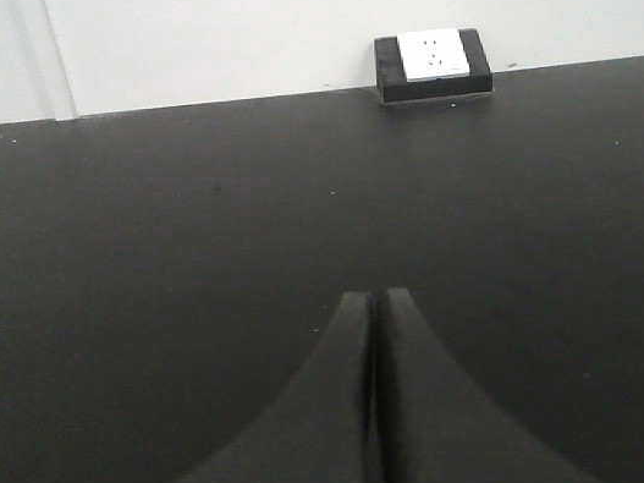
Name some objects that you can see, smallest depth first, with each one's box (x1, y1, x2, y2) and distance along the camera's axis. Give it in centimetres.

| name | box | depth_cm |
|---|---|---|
| black outlet box | [374, 28, 492, 104] | 78.9 |
| white power outlet | [397, 28, 470, 82] | 81.2 |

